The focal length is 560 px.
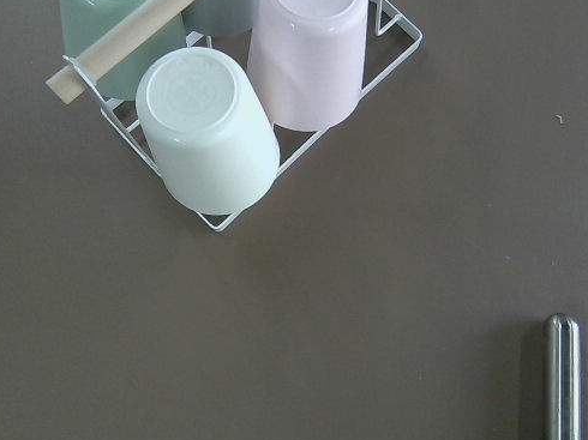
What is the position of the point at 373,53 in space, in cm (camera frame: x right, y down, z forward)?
(6.5, -13.7, 45.1)

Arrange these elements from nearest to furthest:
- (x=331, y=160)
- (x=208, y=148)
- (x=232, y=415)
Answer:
(x=208, y=148) → (x=232, y=415) → (x=331, y=160)

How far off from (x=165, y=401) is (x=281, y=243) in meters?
0.139

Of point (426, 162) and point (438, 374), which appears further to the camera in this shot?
point (426, 162)

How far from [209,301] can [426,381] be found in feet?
0.554

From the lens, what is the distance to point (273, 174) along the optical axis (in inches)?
13.49

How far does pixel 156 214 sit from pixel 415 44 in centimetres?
24.6

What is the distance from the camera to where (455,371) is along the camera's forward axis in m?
0.408

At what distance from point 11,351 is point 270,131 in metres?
0.253

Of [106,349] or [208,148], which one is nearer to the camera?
[208,148]

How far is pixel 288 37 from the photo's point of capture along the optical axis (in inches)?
11.35

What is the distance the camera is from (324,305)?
1.366 ft

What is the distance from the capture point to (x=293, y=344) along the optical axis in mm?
411

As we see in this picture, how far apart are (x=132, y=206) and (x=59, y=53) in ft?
0.468

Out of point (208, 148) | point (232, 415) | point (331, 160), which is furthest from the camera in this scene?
point (331, 160)

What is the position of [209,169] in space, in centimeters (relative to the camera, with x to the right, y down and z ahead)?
(-4.4, -2.6, 29.2)

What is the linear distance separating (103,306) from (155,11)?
0.231 meters

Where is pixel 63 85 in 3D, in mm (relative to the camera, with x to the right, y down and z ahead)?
(-106, -62, 259)

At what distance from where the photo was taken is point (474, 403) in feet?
1.325

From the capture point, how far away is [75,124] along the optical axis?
1.444 feet

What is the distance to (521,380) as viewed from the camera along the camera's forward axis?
40.7 centimetres

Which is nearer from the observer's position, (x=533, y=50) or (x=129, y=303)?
(x=129, y=303)

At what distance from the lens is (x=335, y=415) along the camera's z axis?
0.402 metres
